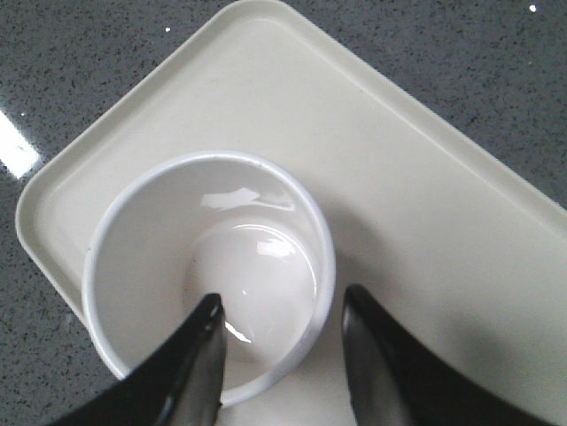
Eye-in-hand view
Ranking pixel (284, 399) and pixel (126, 90) by distance from the camera, which comes out farther? Answer: pixel (126, 90)
camera to pixel (254, 279) distance pls Answer: about 24.2 cm
Where along the depth axis is pixel (470, 204), counting from the camera? Answer: about 24.4 cm
Tell me the distance from the viewpoint to pixel (195, 254). Answer: about 24.7 cm
Need depth of pixel (283, 118) from the camera. Answer: about 27.4 cm
